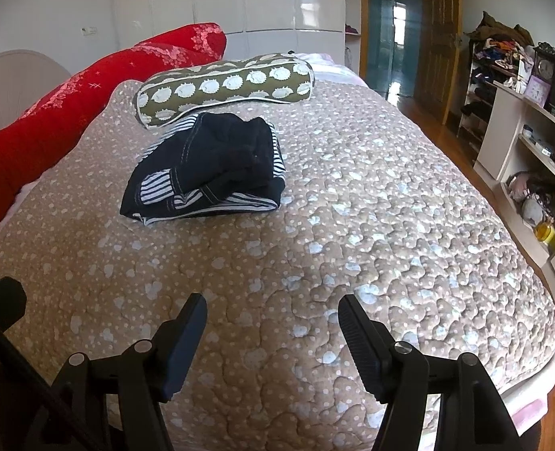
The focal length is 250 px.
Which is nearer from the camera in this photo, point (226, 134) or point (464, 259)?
point (464, 259)

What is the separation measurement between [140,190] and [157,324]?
13.5 centimetres

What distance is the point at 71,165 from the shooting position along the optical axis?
0.381 m

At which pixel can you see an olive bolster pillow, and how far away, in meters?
(225, 87), 0.442 meters

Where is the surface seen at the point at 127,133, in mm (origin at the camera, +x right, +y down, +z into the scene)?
(-349, -217, 470)

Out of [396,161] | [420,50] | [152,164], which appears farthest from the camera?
[420,50]

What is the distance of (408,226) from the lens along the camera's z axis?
218mm

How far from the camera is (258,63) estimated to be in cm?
46.2

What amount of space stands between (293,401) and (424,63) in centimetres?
326.0

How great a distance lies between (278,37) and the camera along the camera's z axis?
5.310ft

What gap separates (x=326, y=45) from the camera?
1652mm

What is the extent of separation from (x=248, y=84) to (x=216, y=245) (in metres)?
0.391

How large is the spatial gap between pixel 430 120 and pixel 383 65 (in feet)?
3.504

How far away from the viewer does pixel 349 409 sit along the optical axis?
0.119 m

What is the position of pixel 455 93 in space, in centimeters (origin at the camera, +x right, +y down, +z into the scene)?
(168.9, -125.5, 161.8)

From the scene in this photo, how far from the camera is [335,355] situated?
142 mm

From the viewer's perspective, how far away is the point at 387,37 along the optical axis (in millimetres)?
2113

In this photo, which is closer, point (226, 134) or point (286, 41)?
point (226, 134)
